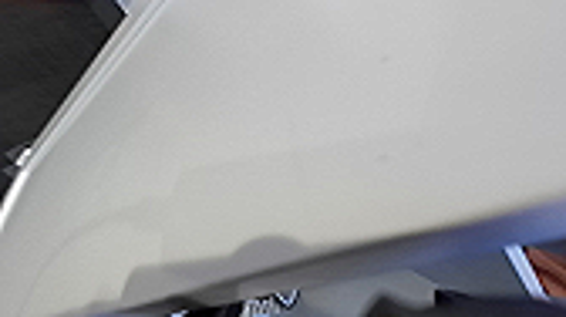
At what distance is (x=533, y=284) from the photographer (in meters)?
0.436

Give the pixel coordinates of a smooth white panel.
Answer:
(294, 126)
